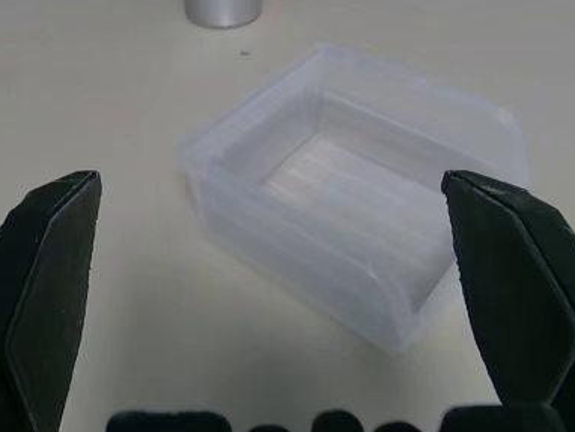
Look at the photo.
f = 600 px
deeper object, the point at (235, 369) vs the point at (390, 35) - the point at (390, 35)
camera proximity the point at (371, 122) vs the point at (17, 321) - the point at (17, 321)
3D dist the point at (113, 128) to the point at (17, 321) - 0.22 metres
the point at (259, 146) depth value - 0.26 metres
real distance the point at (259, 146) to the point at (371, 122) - 0.06 metres
